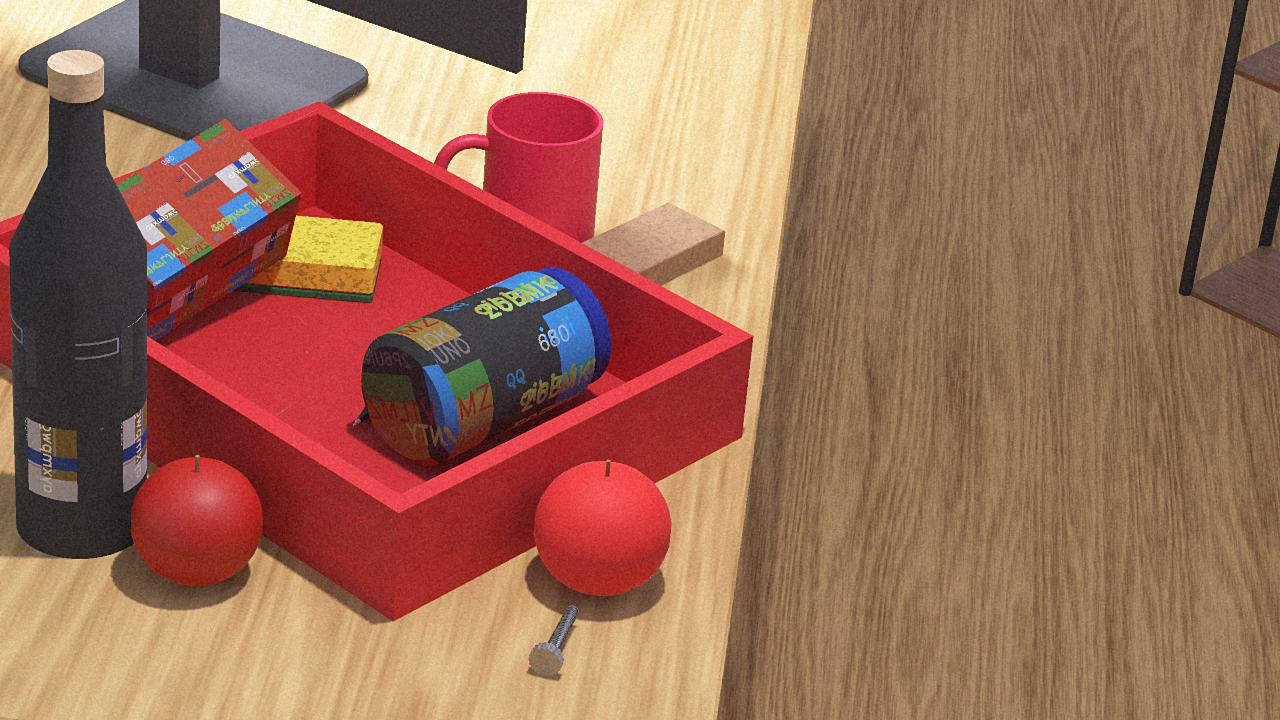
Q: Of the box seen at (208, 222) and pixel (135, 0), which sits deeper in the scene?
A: pixel (135, 0)
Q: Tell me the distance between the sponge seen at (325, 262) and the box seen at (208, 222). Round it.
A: 0.1 meters
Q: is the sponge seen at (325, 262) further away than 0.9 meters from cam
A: yes
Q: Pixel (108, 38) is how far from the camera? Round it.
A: 2.4 meters
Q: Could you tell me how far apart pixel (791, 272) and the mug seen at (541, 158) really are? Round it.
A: 1.6 meters
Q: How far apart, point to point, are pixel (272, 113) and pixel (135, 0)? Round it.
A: 0.2 meters
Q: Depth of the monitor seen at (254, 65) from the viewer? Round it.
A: 2.4 meters
